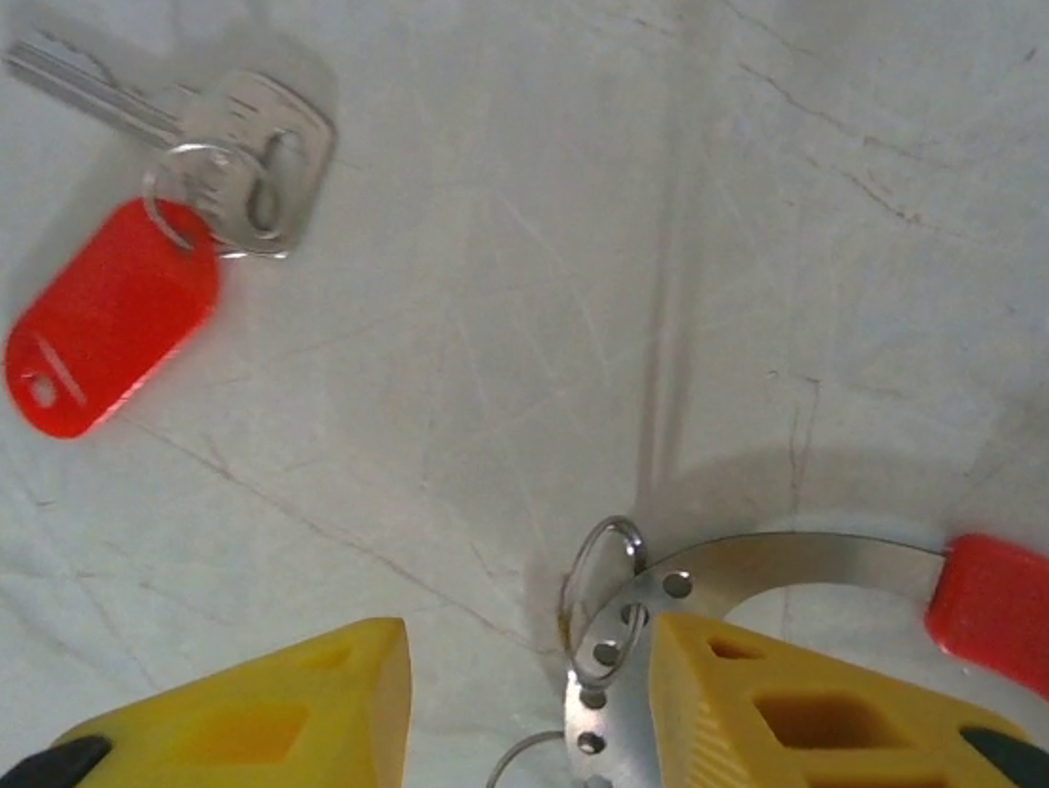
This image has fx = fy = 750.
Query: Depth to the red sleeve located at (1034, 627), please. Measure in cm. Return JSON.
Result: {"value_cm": 9.8}
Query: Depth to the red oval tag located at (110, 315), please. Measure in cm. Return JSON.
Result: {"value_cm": 11.4}
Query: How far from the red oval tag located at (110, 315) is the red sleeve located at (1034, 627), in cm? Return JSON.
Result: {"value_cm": 14.0}
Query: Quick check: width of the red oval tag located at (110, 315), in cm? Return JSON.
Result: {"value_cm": 2.2}
